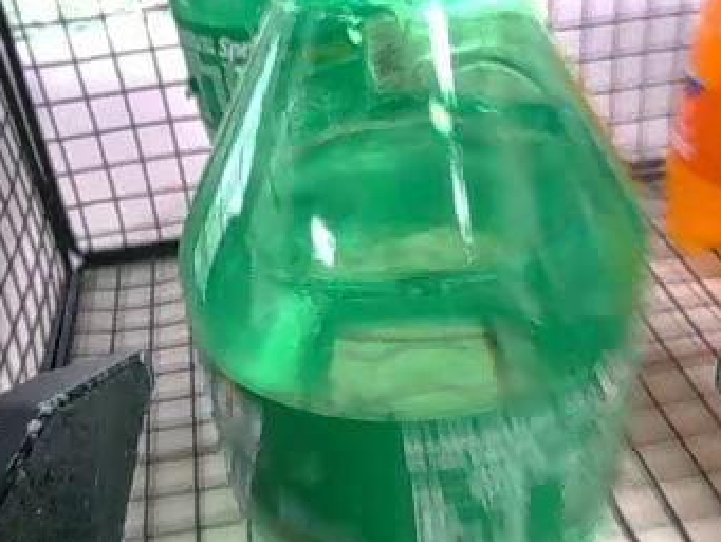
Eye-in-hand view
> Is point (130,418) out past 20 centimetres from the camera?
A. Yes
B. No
B. No
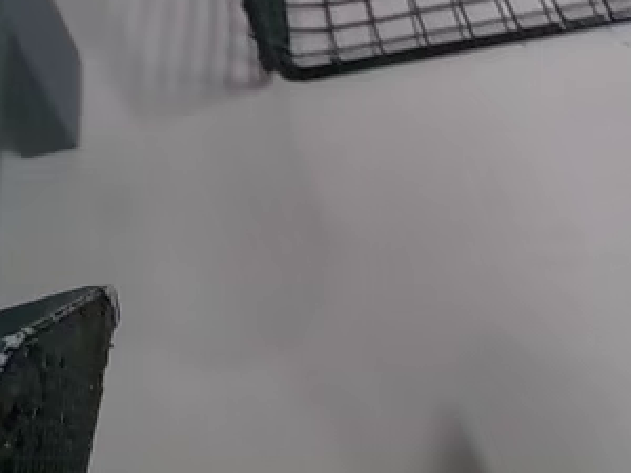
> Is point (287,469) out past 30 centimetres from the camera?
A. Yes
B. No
B. No
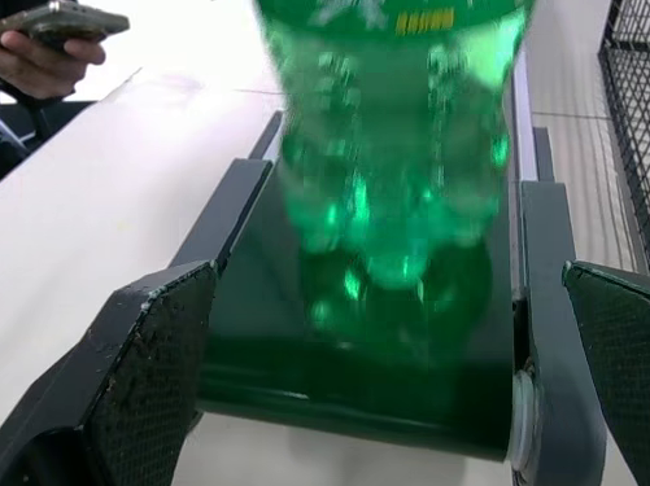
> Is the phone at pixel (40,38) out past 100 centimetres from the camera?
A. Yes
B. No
B. No
